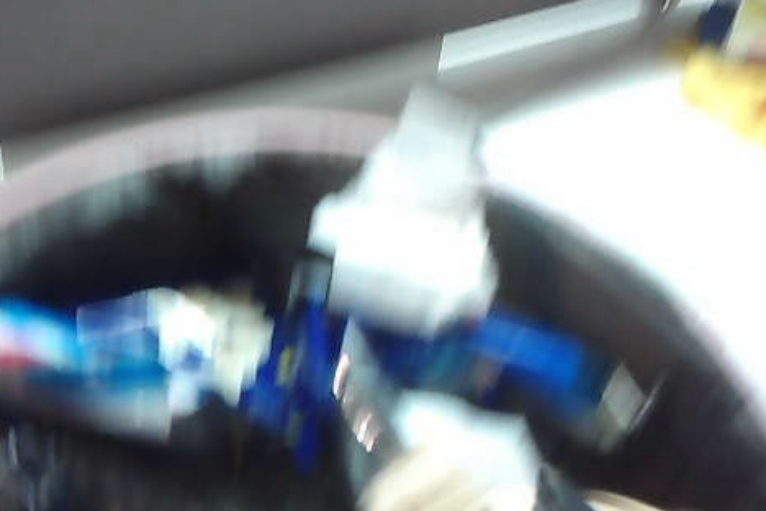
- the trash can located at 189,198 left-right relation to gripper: left
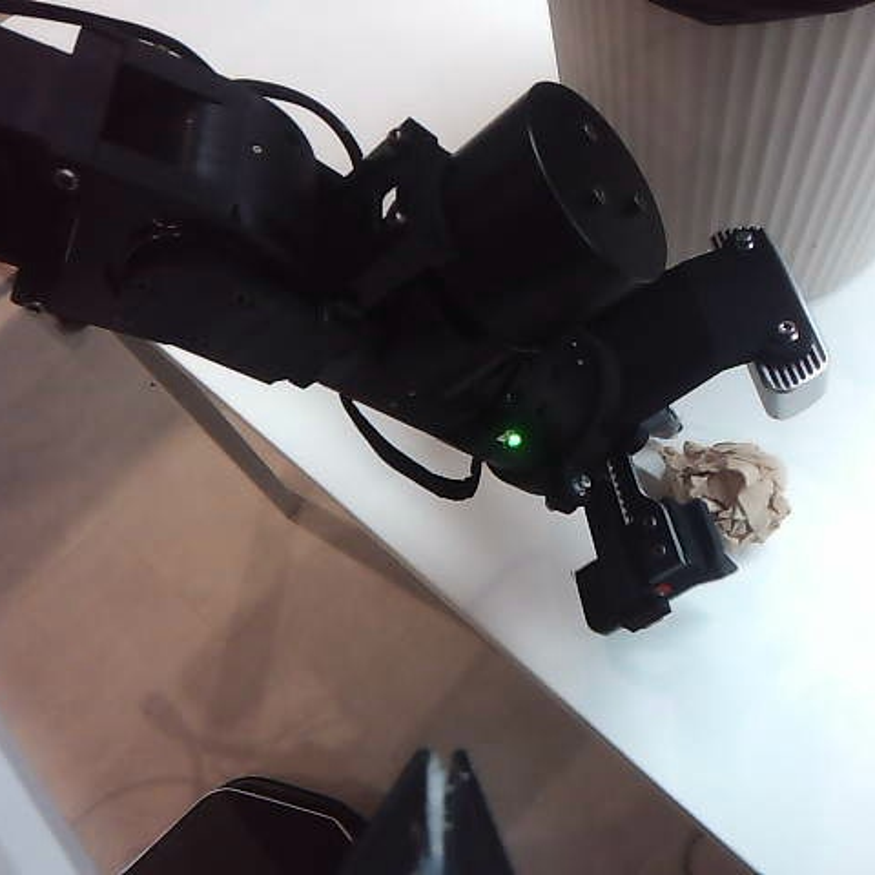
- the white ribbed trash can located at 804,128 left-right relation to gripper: right
